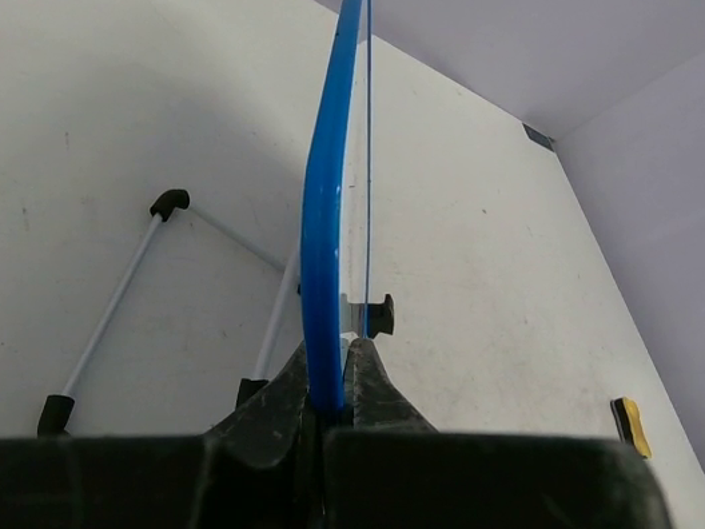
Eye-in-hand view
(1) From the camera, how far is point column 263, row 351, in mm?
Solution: The depth is 305 millimetres.
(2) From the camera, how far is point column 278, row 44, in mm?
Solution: The depth is 467 millimetres.
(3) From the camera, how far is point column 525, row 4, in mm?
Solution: The depth is 649 millimetres.
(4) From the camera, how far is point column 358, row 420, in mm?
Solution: The depth is 85 millimetres.
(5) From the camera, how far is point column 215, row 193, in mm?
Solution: The depth is 338 millimetres.
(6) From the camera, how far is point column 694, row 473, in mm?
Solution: The depth is 744 millimetres.
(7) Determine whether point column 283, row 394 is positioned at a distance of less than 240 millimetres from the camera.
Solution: yes
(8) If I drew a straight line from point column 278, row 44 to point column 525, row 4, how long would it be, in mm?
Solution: Roughly 354 millimetres.
